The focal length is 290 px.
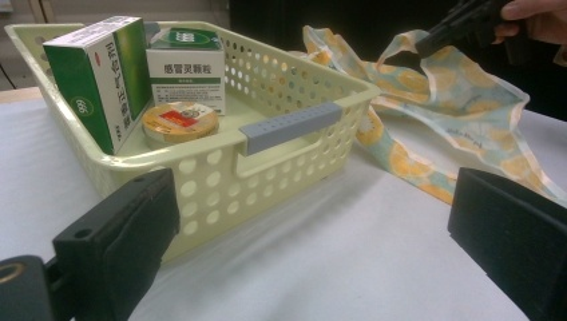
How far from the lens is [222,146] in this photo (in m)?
0.144

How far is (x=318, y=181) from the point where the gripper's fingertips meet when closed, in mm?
150

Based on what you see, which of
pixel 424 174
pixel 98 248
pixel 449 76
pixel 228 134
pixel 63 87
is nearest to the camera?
pixel 98 248

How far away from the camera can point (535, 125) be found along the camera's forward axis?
17.27 inches

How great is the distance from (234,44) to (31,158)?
23.7 centimetres

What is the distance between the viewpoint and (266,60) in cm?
32.2

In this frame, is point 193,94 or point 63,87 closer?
point 63,87

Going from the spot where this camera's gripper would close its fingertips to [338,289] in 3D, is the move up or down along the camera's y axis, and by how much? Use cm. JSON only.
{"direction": "down", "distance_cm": 7.1}

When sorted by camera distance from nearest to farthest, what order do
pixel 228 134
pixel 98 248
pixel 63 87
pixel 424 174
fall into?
pixel 98 248 → pixel 228 134 → pixel 63 87 → pixel 424 174

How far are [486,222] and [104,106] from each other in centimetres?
26.5

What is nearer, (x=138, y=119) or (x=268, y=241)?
(x=268, y=241)

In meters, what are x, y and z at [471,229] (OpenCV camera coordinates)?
(0.054, 0.020, 0.083)

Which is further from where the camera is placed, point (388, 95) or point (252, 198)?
point (388, 95)

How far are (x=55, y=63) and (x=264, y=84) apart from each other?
19.3 centimetres

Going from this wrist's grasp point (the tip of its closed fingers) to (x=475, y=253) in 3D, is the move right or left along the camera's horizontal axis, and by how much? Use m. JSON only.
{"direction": "right", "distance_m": 0.045}

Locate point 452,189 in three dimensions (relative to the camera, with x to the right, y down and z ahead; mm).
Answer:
(157, 27, 269)

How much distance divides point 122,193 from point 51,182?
20.5cm

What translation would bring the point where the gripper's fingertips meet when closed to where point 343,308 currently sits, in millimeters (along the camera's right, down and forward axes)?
(24, 77, 53)

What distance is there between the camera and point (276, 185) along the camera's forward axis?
21.2 centimetres

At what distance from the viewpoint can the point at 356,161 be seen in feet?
0.973

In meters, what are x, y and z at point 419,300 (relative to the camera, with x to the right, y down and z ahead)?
(0.082, 0.085, 0.175)

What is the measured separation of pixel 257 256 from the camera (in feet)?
0.621

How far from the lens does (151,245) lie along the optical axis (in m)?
0.073

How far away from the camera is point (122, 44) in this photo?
0.267 m

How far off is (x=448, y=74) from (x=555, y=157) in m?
0.164

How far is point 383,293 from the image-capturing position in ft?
0.579

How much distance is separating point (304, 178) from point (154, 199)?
0.558ft
